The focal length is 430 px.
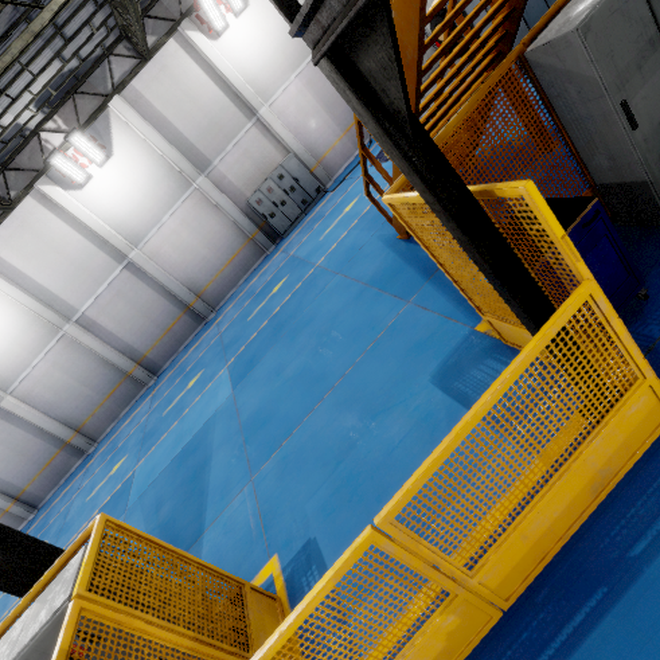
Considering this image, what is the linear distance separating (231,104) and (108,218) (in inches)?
268

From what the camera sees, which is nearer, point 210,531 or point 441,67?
point 441,67

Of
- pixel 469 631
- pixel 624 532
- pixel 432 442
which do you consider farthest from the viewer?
pixel 432 442

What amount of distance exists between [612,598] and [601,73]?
4.08 m

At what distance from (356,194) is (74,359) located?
13.7 meters

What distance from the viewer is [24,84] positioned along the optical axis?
45.5 feet

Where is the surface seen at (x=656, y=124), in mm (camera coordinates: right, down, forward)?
(3034, -1896, 3908)

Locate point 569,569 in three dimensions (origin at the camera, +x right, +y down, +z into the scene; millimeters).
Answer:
(1727, 1728, 2939)

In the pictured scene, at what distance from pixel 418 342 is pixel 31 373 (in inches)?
723

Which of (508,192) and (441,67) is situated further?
(441,67)

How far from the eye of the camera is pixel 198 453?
987 centimetres

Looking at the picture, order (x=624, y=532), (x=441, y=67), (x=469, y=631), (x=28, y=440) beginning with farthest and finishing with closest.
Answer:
(x=28, y=440) → (x=441, y=67) → (x=469, y=631) → (x=624, y=532)

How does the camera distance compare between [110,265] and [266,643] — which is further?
[110,265]

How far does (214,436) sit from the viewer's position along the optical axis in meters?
9.85

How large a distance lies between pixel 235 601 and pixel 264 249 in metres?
16.8

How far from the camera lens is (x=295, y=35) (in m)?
2.27

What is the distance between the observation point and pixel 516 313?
307cm

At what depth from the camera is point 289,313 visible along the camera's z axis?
11742 mm

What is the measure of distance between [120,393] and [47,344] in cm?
341

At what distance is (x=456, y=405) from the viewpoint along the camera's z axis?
485 cm

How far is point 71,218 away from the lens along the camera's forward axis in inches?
693

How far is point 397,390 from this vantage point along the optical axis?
5.88 meters

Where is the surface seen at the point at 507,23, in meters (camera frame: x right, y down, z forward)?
(2.44, -4.17, 5.93)
